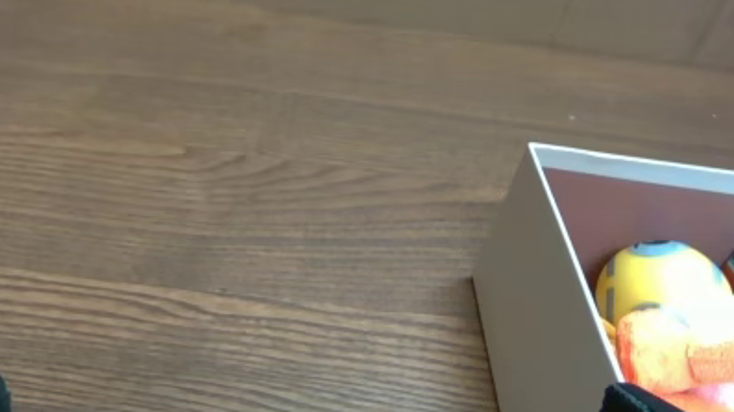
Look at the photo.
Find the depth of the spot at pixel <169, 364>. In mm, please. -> 265 mm.
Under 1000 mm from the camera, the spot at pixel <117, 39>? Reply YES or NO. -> YES.
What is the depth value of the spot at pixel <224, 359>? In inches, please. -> 10.8 in.
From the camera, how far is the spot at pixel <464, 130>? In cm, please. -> 46.9 cm.
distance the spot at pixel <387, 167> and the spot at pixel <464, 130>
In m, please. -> 0.088 m.
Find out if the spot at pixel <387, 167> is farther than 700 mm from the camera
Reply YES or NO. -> NO.
